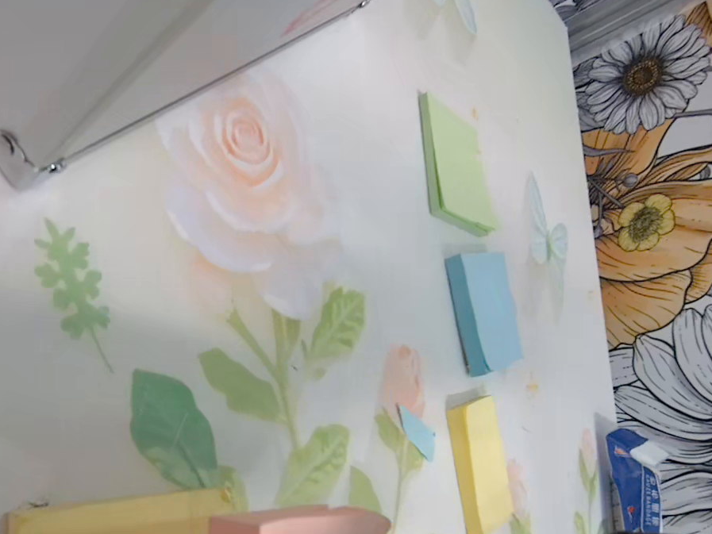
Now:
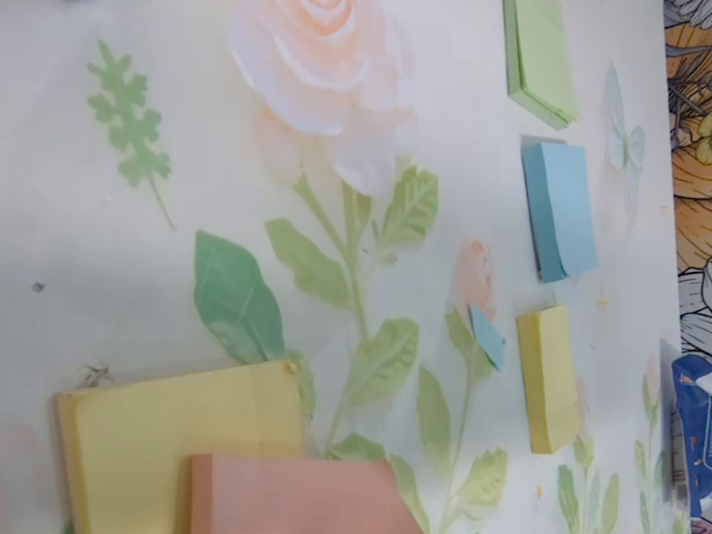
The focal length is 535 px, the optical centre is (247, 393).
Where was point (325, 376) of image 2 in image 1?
[257, 486]
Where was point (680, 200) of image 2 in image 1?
[607, 282]
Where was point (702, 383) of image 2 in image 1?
[635, 454]
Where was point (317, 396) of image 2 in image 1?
[249, 506]
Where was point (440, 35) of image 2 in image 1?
[363, 170]
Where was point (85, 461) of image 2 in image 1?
out of view
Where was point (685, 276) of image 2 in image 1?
[616, 351]
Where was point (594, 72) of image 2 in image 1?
[513, 181]
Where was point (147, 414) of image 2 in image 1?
out of view
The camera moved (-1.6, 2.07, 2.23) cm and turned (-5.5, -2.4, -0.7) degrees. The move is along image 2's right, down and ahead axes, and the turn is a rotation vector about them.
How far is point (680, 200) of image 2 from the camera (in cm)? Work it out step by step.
In image 1: (607, 282)
Lens distortion: small, but non-square pixels can throw off triangulation
Depth by eye ≈ 62.9 cm
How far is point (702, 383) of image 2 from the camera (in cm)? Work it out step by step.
In image 1: (635, 454)
Lens distortion: small
Without the rotation = (635, 454) rotated by (5.5, 2.4, 0.7) degrees = (667, 408)
Parallax in x = 667 - 702 = -35 px
Pixels from centre = 667 - 247 = 420 px
Depth = (focal length · move right - pixels from centre · move ahead) / parallax = (535 · (-1.6) - 420 · 2.23) / (-35) = (-856 - 936.6) / (-35) = -1792.6 / (-35) = 51.2 cm
